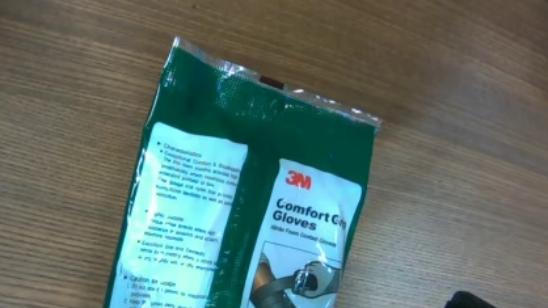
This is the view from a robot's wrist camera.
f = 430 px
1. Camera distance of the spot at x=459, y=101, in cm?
roughly 31.9 centimetres
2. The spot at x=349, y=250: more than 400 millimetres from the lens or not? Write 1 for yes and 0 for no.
0
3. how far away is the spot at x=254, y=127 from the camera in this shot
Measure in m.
roughly 0.236 metres
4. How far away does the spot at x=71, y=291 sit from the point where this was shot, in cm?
roughly 19.9 centimetres
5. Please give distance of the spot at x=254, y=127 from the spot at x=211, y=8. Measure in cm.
roughly 7.3 centimetres
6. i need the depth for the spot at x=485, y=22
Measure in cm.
roughly 33.6 centimetres
